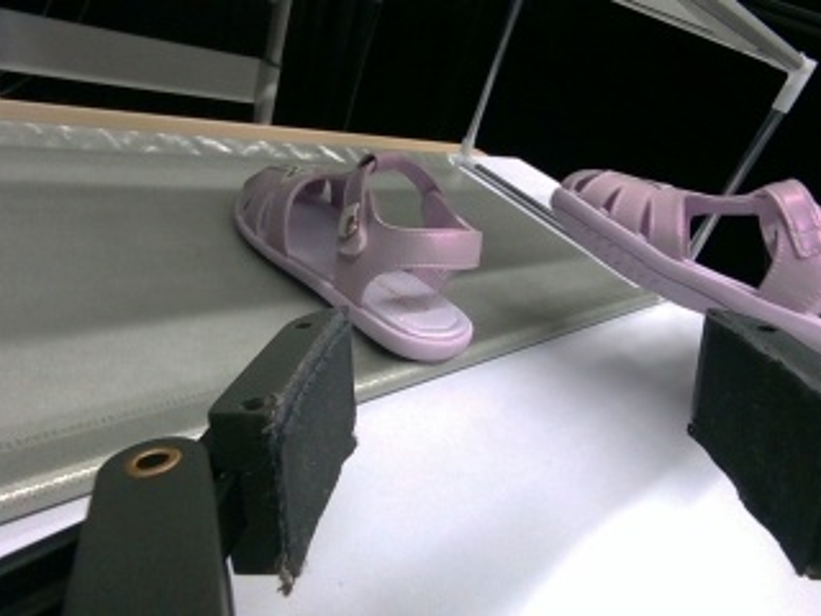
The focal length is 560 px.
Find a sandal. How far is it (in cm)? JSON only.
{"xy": [375, 265], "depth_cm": 24.8}
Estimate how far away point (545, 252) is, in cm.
45.4
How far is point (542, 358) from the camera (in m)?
0.318
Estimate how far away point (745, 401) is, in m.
0.089
